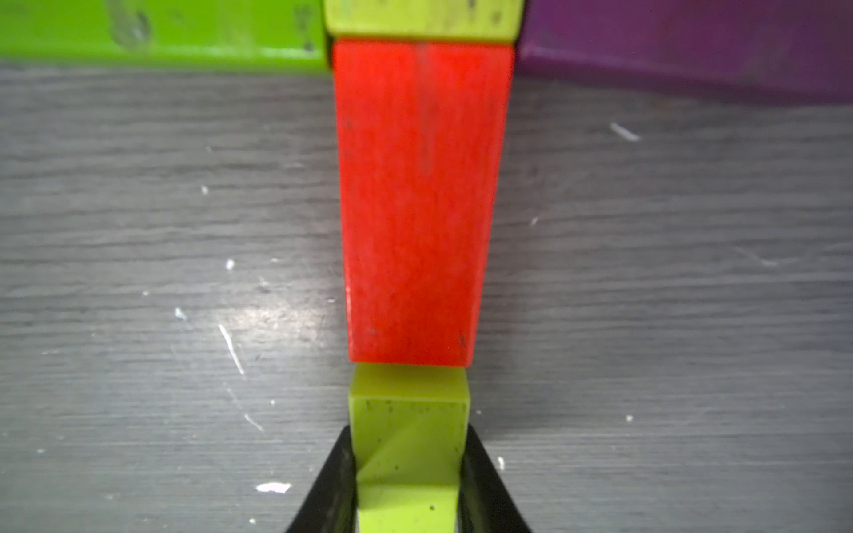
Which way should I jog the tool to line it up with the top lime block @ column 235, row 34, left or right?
left
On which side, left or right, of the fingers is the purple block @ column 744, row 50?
right
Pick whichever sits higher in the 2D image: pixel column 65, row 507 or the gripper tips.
the gripper tips
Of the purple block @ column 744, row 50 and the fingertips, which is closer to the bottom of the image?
the fingertips
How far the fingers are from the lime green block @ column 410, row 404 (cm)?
~3 cm
